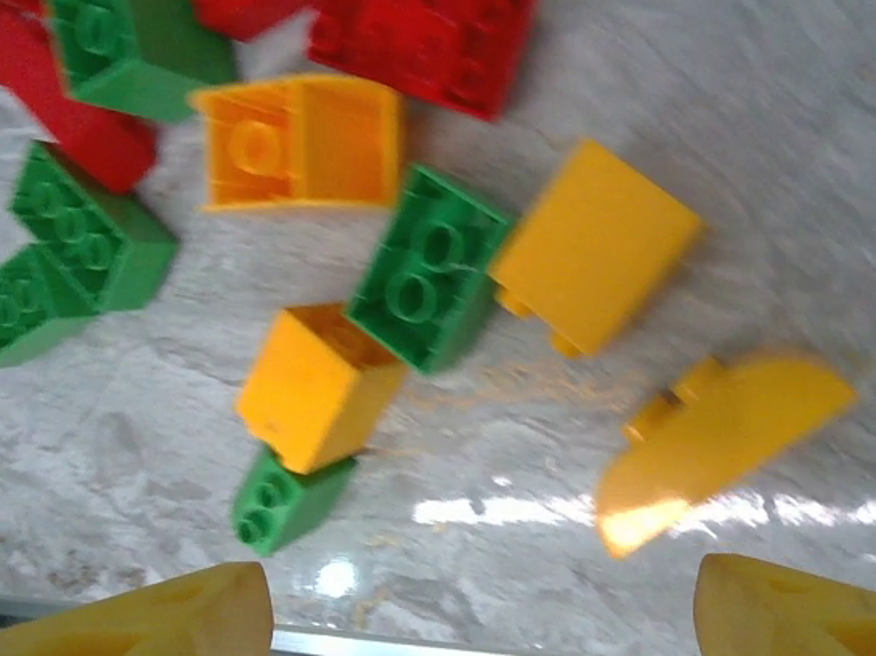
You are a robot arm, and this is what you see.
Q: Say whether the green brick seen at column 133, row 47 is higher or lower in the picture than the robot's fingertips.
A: higher
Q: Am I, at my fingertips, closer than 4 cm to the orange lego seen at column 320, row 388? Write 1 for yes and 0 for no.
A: 0
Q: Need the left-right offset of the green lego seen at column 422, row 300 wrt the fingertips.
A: 1.6 cm to the left
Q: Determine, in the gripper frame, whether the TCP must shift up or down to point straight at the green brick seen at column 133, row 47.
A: up
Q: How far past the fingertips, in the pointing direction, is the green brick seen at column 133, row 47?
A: 12.7 cm
